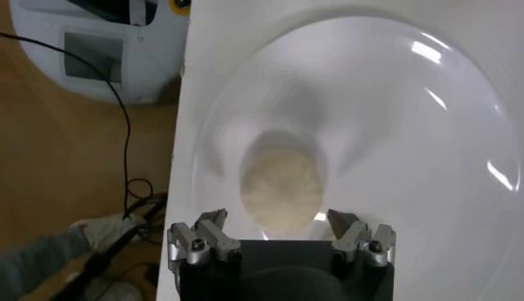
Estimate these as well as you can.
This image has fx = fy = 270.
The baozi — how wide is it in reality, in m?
0.084

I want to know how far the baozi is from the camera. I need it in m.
0.278

